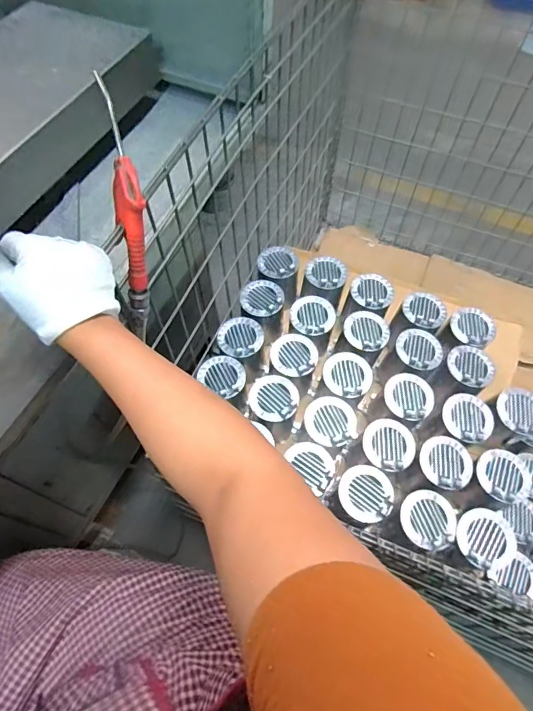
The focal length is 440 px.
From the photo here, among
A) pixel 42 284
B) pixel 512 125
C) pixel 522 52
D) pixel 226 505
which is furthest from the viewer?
pixel 512 125

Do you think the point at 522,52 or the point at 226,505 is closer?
the point at 226,505

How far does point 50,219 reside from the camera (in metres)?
0.694

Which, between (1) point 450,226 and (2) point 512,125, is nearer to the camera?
(2) point 512,125

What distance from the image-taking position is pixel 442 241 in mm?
1387

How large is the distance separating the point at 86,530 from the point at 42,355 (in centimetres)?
71.8

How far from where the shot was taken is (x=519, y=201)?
3.901 ft

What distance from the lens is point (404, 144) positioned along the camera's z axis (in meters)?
1.171

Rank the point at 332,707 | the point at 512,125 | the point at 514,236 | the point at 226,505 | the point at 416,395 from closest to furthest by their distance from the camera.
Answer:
the point at 332,707 < the point at 226,505 < the point at 416,395 < the point at 512,125 < the point at 514,236

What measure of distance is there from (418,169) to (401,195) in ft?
0.351

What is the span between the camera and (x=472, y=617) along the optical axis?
849 mm

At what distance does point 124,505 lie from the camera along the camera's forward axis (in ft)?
3.904

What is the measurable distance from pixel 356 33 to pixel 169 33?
46.6 cm

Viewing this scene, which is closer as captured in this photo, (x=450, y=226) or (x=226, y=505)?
(x=226, y=505)

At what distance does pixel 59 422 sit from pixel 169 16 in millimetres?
732

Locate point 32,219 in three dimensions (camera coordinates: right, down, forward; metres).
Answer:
(-0.354, -0.206, 0.672)

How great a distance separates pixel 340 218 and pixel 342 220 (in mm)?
10

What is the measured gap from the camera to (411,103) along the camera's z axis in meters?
1.082

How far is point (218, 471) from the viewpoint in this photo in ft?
1.064

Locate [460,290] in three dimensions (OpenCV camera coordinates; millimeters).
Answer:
(589, -197, 1347)

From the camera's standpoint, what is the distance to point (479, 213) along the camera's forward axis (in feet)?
4.139

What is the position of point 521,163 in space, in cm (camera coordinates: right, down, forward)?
(63.4, -47.9, 110.4)

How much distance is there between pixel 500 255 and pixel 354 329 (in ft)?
2.576
